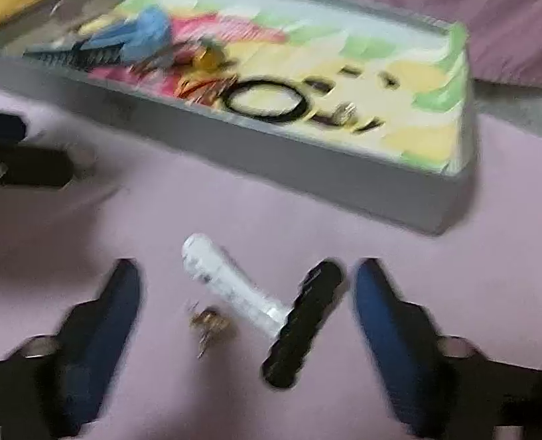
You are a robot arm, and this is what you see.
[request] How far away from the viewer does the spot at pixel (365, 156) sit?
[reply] around 6.8in
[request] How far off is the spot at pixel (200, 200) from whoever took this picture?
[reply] around 7.9in
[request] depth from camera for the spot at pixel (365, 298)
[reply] around 4.4in
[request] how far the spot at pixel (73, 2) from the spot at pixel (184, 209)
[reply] around 8.6in
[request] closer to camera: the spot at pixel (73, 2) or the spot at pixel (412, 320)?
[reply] the spot at pixel (412, 320)
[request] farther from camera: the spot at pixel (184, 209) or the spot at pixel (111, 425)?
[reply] the spot at pixel (184, 209)
